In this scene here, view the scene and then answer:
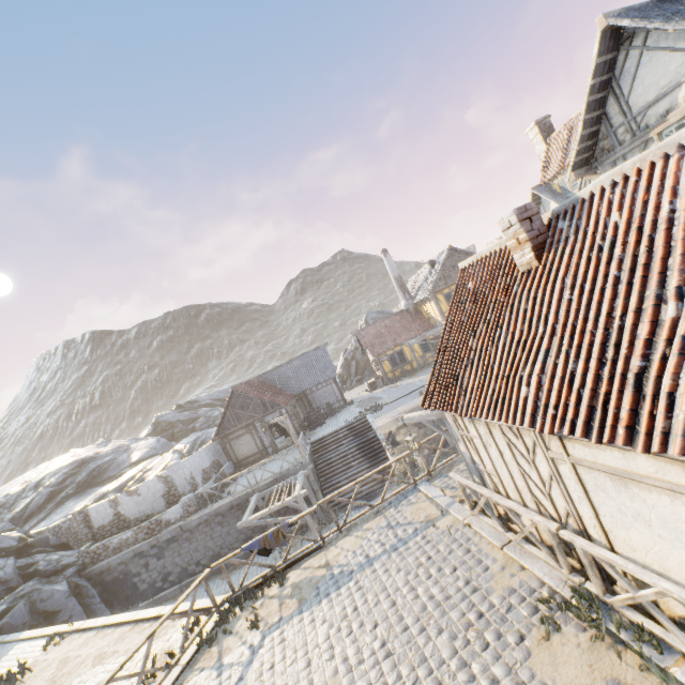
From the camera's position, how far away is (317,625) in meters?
7.64

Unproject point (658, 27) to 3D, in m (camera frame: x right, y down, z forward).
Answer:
(7.22, -7.19, 7.82)

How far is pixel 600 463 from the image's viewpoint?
4609 mm

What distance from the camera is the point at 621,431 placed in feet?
13.2

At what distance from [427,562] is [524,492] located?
2.99 metres

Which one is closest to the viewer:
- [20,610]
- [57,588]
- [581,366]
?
[581,366]

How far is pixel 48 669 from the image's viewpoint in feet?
36.3

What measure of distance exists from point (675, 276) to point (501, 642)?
5971 millimetres

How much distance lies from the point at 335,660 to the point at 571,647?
416 cm

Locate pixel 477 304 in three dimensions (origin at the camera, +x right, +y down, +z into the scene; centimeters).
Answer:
(330, -93, 836)

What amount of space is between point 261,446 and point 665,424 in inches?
998

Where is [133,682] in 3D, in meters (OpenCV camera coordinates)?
(-5.26, 8.54, 8.61)

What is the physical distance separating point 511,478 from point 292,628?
6041 millimetres

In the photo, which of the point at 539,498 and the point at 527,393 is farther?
the point at 539,498

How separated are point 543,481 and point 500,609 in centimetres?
242

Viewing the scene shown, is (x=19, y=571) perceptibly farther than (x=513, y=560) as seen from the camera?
Yes

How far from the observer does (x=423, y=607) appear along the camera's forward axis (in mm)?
6832

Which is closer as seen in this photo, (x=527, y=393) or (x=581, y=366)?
(x=581, y=366)

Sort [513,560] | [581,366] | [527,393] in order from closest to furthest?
[581,366] < [527,393] < [513,560]

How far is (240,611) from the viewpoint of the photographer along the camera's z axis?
9.40 metres

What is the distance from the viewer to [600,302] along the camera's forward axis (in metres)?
4.99

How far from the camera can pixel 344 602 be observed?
796 centimetres

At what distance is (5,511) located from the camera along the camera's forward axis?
2655cm
